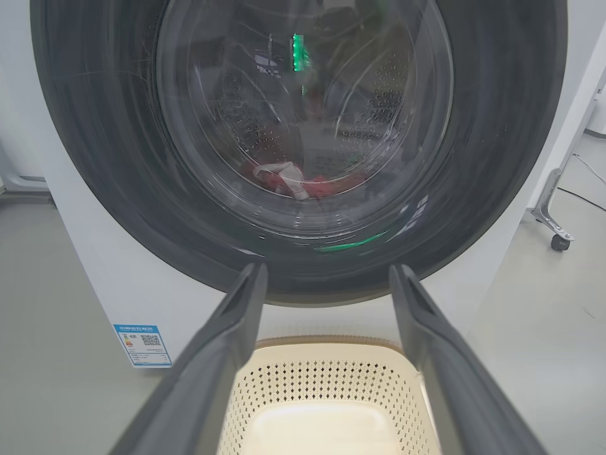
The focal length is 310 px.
Of the two, the wheeled frame leg seen at column 551, row 222 and the clothes seen at column 297, row 179, which is closest to the camera? Tell me briefly.
Answer:
the clothes
Estimate the distance between the camera and the point at column 4, row 222. I need it in millimetres. Tell me briefly.
Answer:
Depth: 946 mm.
Of the point at column 493, row 38 and the point at column 168, row 251, which has the smaller depth? Answer in a sentence.
Answer:
The closer one is the point at column 493, row 38.
